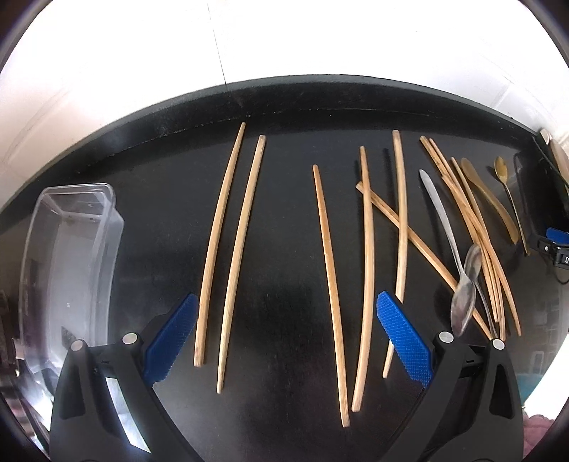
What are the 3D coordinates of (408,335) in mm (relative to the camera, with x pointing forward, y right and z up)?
(76, 53, -43)

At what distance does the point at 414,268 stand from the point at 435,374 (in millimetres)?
137

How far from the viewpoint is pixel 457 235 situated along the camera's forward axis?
183 millimetres

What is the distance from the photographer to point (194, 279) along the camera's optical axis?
0.166 meters

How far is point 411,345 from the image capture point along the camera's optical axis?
7.1 centimetres

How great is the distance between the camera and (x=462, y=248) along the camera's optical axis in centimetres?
17.8

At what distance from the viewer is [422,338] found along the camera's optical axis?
0.220 feet

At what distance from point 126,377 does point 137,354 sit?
12 millimetres

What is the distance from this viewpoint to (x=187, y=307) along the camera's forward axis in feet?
0.312

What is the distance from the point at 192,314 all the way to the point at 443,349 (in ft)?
0.376

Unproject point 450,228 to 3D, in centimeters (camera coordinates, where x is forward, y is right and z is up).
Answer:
(18.1, 17.3, 0.6)

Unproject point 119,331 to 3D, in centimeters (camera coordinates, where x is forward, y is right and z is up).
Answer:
(14.2, -15.1, -8.9)

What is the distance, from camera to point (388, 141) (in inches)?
8.77

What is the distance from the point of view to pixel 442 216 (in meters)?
0.184

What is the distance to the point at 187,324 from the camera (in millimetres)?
90
